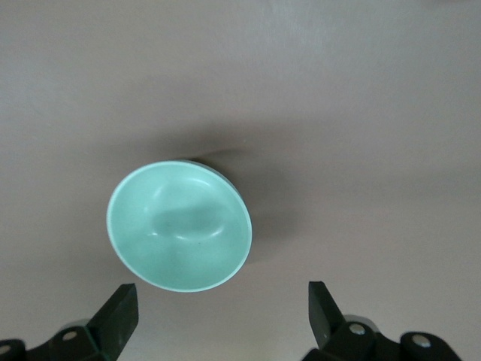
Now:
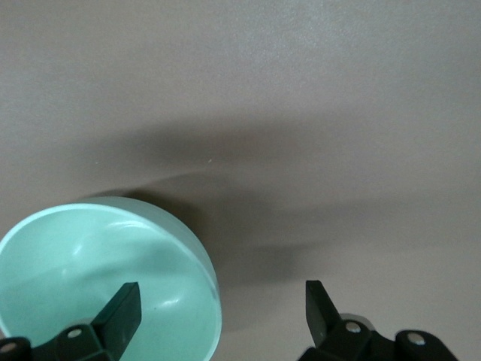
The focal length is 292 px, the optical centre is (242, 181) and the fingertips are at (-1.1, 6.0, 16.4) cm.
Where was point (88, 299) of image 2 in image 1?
[161, 232]
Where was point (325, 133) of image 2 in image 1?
[322, 128]
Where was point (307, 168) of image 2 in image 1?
[310, 150]
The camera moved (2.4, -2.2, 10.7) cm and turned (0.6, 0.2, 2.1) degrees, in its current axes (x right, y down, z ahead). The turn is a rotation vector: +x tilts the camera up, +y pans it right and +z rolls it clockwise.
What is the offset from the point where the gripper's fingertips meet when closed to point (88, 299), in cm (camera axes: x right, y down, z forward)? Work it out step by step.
Same point in image 1: (161, 232)
Lens distortion: small
With the camera's turn undone = (161, 232) rotated by (-0.6, -0.2, -2.1) degrees = (162, 238)
Disparity in x = 162 − 88 = 74 px
Pixels from centre = 162 − 242 = -80 px
Depth = (focal length × move right − pixels from centre × move ahead) ÷ disparity = (292 × 2.4 − (-80) × 10.7) ÷ 74 = (700.8 − (-856)) ÷ 74 = 1556.8 ÷ 74 = 21.0 cm
Right of the camera ≈ -11.2 cm
Down from the camera ≈ 8.6 cm
From the fingertips = (right, down, depth) − fingertips = (-11.2, 8.6, 21.0) − (-1.1, 6.0, 16.4) = (-10.1, 2.6, 4.6) cm
Between the fingers? no
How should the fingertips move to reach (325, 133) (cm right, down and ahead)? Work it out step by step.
Same point in image 1: (322, 128)
Lens distortion: small
With the camera's turn undone = (322, 128) rotated by (-0.6, -0.2, -2.1) degrees = (319, 128)
Disparity in x = 319 − 325 = -6 px, too small to triangulate
Estimated depth ≈ 17.8 cm
Right of the camera = (x − centre x) × depth ÷ focal length = (325 − 242) × 17.8 ÷ 292 = 5.1 cm
Down from the camera = (y − centre y) × depth ÷ focal length = (133 − 181) × 17.8 ÷ 292 = -2.9 cm
From the fingertips = (right, down, depth) − fingertips = (5.1, -2.9, 17.8) − (-1.1, 6.0, 16.4) = (6.2, -8.9, 1.4) cm
Between the fingers? no
